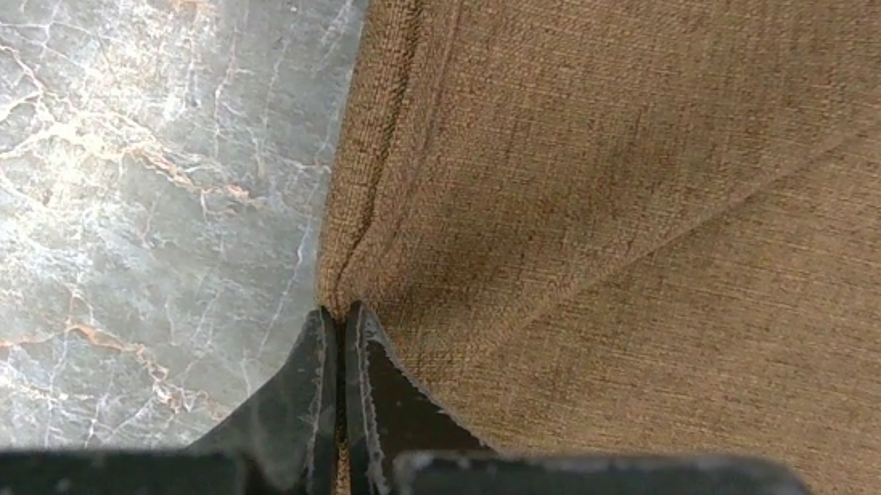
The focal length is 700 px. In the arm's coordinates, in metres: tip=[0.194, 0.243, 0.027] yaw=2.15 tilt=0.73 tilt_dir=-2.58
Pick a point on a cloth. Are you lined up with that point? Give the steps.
Cloth: pixel (679, 235)
Spot straight below the gripper: (344, 301)
Gap right in the picture: about 0.080 m
Gap up in the picture: about 0.017 m
Picture right, in the arm's axes = (cos(yaw), sin(yaw)) = (cos(2.15), sin(2.15)) = (-0.547, 0.837)
Picture up, in the arm's axes = (-sin(yaw), cos(yaw)) = (-0.837, -0.547)
Move = gap right * picture right + gap up * picture up = 0.080 * (-0.547, 0.837) + 0.017 * (-0.837, -0.547) = (-0.058, 0.058) m
Target = tip + move = (0.194, 0.243) + (-0.058, 0.058) = (0.136, 0.301) m
Length of the move = sqrt((-0.058)^2 + 0.058^2) = 0.082 m
Lined up (within 0.02 m)? 0.082 >= 0.02, so no
